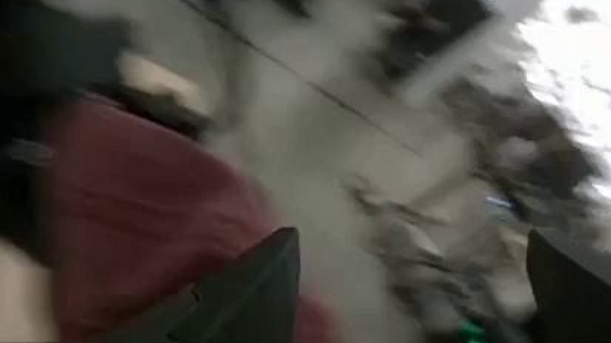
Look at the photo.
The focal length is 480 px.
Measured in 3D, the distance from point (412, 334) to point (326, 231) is 83.7 centimetres.
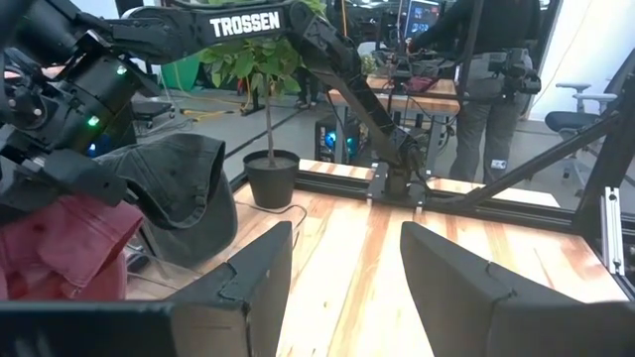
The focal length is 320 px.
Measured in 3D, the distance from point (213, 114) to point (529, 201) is 395.2 centimetres.
